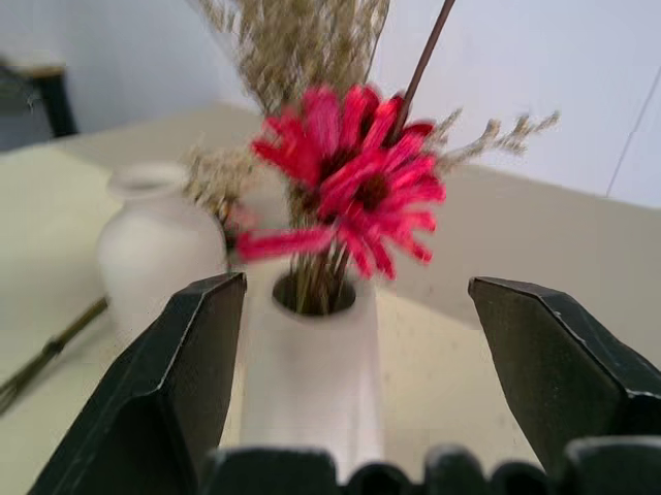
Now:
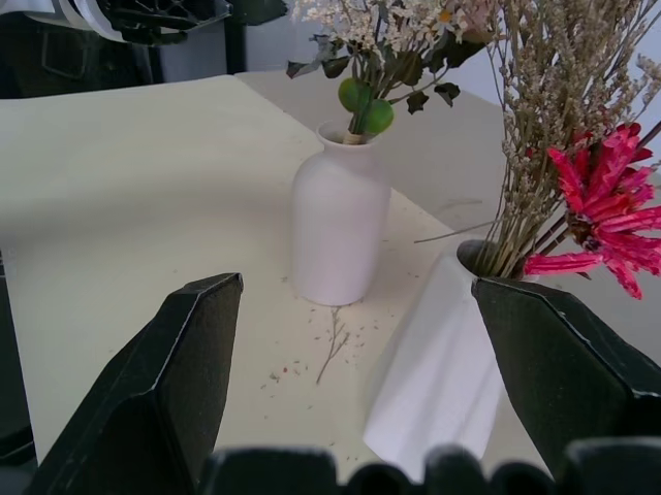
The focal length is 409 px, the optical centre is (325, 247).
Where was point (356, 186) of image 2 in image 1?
[171, 236]
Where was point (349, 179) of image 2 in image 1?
[160, 231]
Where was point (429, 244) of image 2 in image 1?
hidden
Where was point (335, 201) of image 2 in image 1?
[149, 259]
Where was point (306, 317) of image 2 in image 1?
hidden
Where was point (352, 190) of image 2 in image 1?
[167, 242]
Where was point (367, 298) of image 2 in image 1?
hidden
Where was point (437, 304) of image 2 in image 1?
[265, 358]
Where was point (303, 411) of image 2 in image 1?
out of view
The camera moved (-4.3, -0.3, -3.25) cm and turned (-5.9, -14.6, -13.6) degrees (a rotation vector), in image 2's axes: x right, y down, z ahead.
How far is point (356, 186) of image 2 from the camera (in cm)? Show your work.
In image 1: (171, 236)
Lens distortion: small
Without the rotation = (171, 236) rotated by (5.9, 14.6, 13.6) degrees = (291, 173)
Shift in x = 291 - 356 = -65 px
Pixels from centre = 291 - 325 = -34 px
Depth = (focal length · move right - pixels from centre · move ahead) / shift = (409 · (-4.3) - (-34) · (-3.25)) / (-65) = (-1758.7 - 110.5) / (-65) = -1869.2 / (-65) = 28.8 cm
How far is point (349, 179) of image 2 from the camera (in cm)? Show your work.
In image 1: (160, 231)
Lens distortion: small
Without the rotation = (160, 231) rotated by (5.9, 14.6, 13.6) degrees = (283, 166)
Shift in x = 283 - 349 = -66 px
Pixels from centre = 283 - 325 = -42 px
Depth = (focal length · move right - pixels from centre · move ahead) / shift = (409 · (-4.3) - (-42) · (-3.25)) / (-66) = (-1758.7 - 136.5) / (-66) = -1895.2 / (-66) = 28.7 cm
